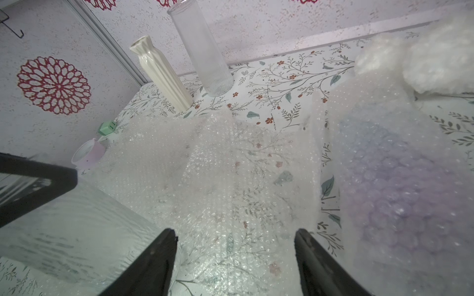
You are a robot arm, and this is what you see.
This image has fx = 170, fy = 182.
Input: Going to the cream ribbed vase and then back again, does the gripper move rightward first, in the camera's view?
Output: No.
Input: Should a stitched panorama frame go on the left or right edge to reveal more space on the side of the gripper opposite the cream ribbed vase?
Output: Right.
